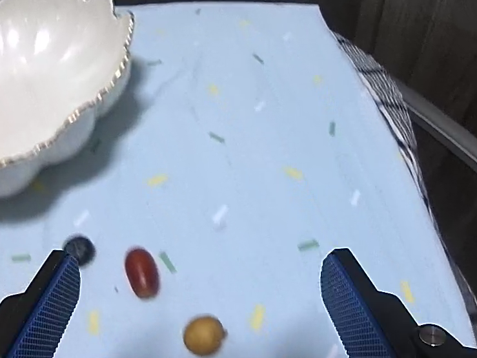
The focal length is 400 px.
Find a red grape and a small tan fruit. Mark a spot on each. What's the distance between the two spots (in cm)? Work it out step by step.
Red grape: at (142, 272), depth ≈ 22.5 cm
Small tan fruit: at (204, 335), depth ≈ 19.2 cm
Offset in the image plane ≈ 4.4 cm
Depth offset = 22.5 - 19.2 = 3.3 cm
Straight-line distance = √(offset in the image plane² + depth offset²) = √(4.4² + 3.3²) = 5.5 cm
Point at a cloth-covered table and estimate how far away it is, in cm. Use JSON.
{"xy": [258, 123], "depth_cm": 32.1}
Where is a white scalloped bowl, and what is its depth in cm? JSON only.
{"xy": [13, 52], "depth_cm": 39.1}
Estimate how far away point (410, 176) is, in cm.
26.8
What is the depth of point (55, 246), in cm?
25.3
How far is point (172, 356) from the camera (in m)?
0.201
